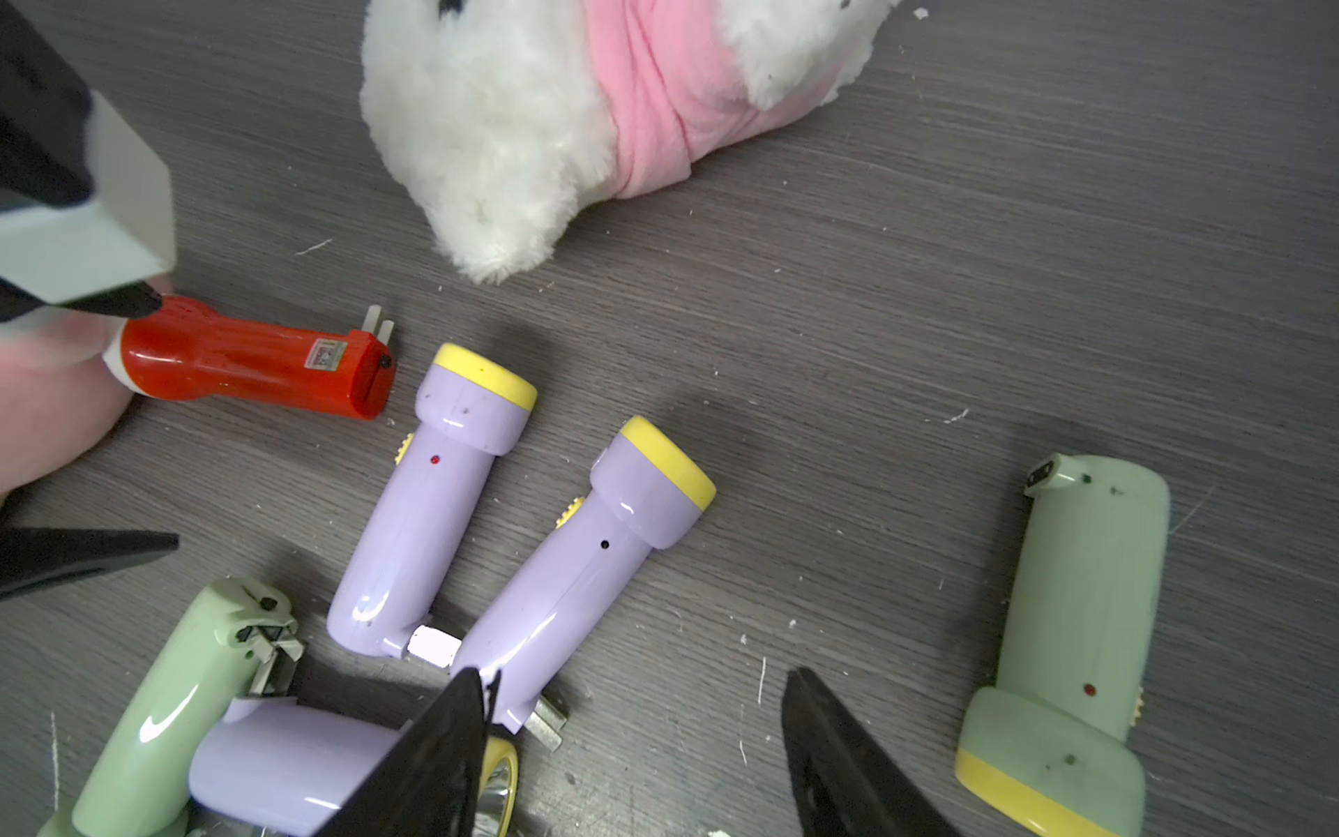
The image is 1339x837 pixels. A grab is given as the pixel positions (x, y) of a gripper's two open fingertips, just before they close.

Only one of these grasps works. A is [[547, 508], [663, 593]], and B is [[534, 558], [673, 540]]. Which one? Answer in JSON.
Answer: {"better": "A", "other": "too_narrow"}

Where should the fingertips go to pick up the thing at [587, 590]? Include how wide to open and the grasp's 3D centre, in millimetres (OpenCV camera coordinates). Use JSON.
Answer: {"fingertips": [[543, 520], [643, 614]], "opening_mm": 58, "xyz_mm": [-23, 58, 202]}

